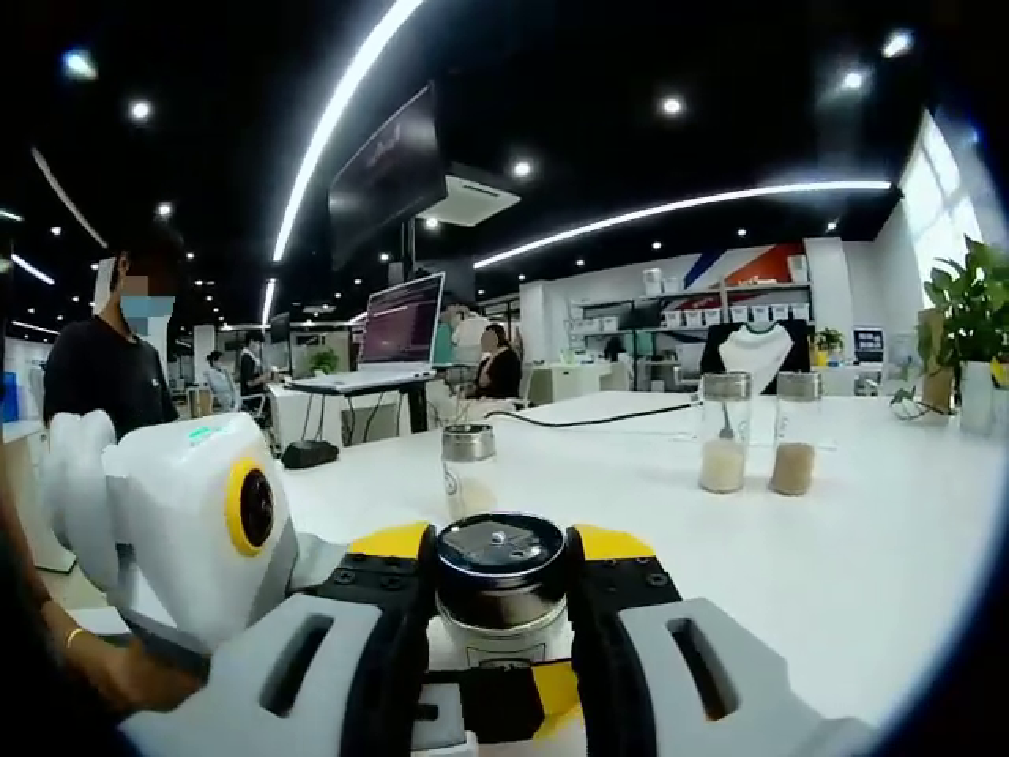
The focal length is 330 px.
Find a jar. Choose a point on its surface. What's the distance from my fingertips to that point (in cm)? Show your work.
Where the fingertips would meet: pixel (528, 514), depth ≈ 12.8 cm
Jar: pixel (467, 450), depth ≈ 26.0 cm
Forward = object depth − fingertip depth = 26.0 − 12.8 = 13.2 cm
Right of the fingertips ≈ -3.8 cm
Down from the fingertips ≈ 0.2 cm
Straight-line distance = √(forward² + right² + down²) = √(13.2² + (-3.8)² + 0.2²) = 13.7 cm
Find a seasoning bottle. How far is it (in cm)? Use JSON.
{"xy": [727, 393], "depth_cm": 27.0}
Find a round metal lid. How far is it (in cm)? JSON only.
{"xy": [489, 544], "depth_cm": 9.7}
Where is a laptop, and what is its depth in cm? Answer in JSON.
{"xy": [398, 347], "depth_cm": 83.9}
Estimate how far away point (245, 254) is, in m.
3.629
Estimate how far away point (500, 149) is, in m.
2.647
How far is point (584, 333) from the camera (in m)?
5.566
